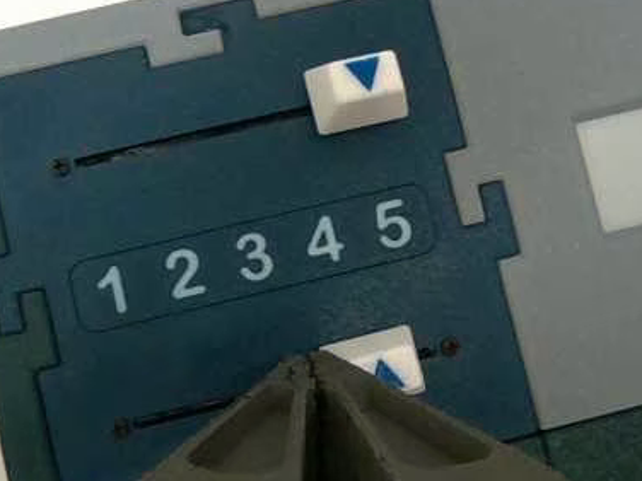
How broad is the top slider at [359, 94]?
About 1.9cm, judging by the image.
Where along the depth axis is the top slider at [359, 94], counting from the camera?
I'd say 14.4cm.
